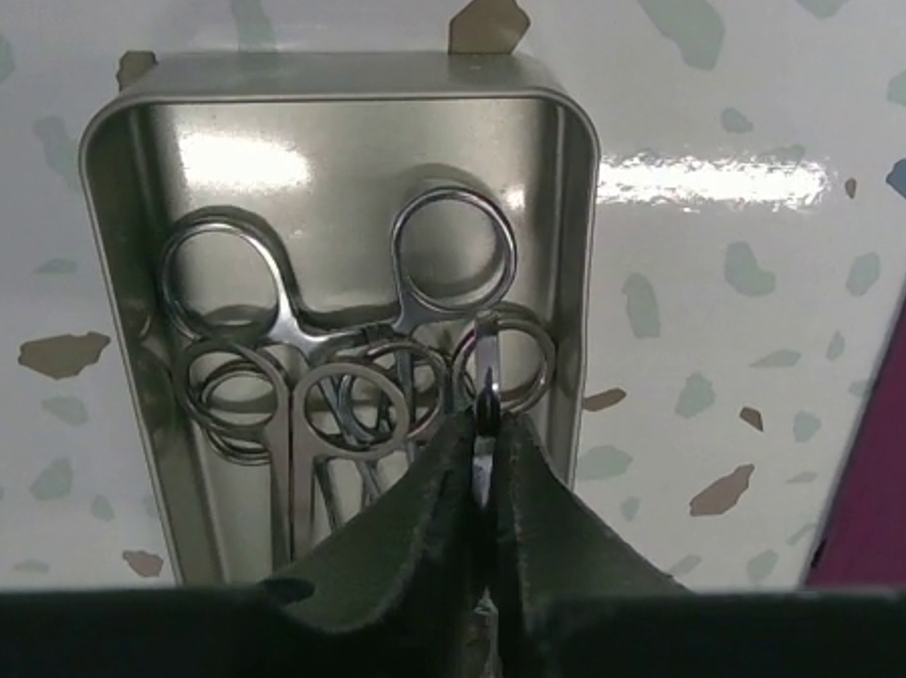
Query: The gripper must shift which way to line up with the metal tray at <109, 204>, left or right?
Result: The answer is left.
Query: Please estimate how far the metal tray at <109, 204> lies ahead of the gripper tips along its pointing axis. I need it in meters.
Result: 0.035 m from the fingertips.
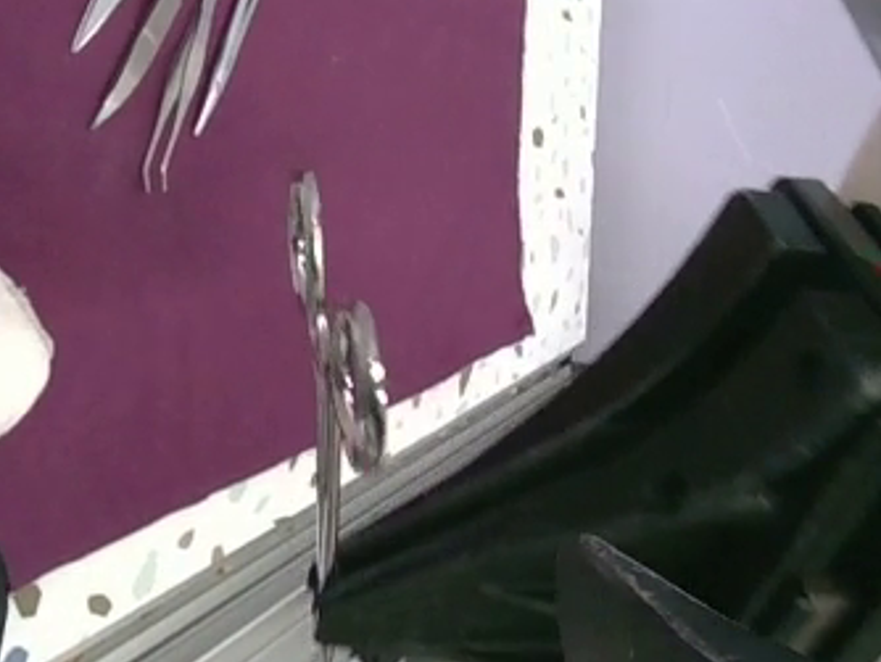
Query: Please estimate how far the held forceps at <336, 360> lies ahead of the gripper tips along its pointing axis. I need it in meters.
Result: 0.044 m from the fingertips.
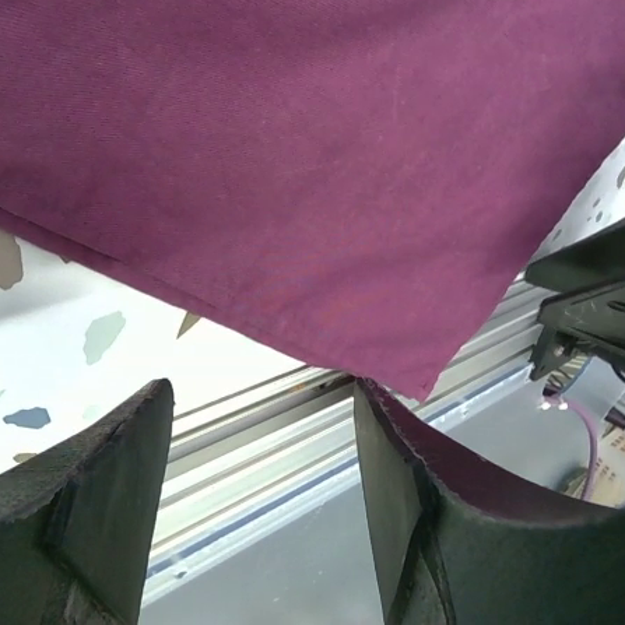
Query: Please estimate how far the cloth at <257, 136> lies ahead of the gripper tips along its pointing axis. I need it in meters.
Result: 0.076 m from the fingertips.
